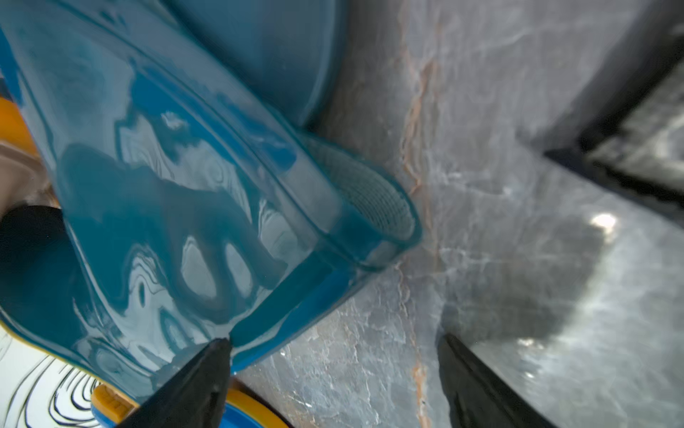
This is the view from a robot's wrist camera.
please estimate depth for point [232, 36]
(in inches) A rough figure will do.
Depth: 3 inches.
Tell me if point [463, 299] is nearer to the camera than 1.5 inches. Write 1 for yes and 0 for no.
0
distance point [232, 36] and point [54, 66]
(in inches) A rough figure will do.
The distance is about 3 inches.
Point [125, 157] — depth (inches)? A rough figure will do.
Close to 4 inches.
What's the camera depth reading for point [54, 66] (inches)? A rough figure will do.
Point [54, 66] sits about 4 inches away.
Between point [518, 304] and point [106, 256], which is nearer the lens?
Point [518, 304] is nearer the lens.
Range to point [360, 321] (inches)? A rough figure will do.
It's roughly 5 inches from the lens.
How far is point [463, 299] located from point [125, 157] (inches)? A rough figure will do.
About 6 inches apart.
